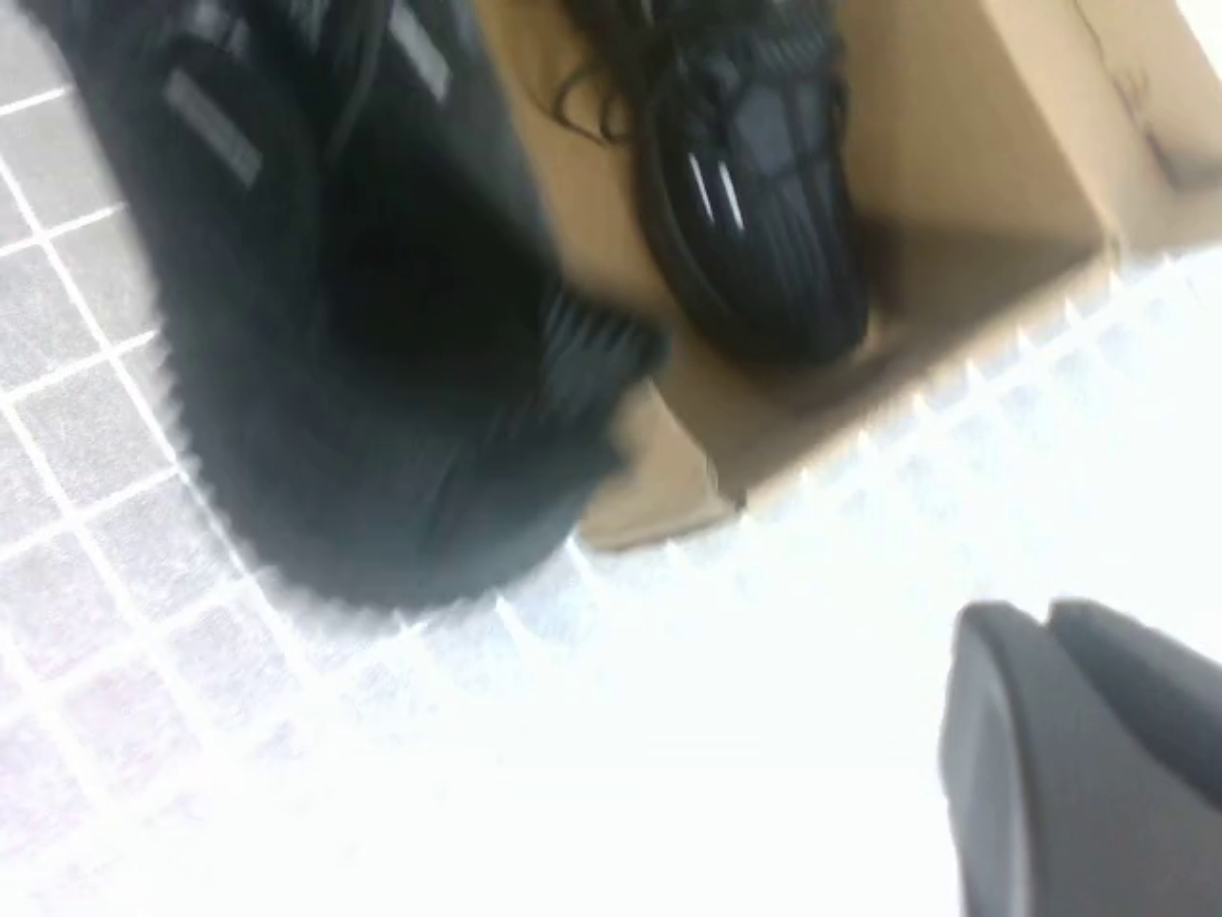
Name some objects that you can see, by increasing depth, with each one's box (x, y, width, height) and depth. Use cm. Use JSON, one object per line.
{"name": "black shoe", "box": [554, 0, 313, 363], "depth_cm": 45.2}
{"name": "cardboard box", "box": [479, 0, 743, 548], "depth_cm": 45.4}

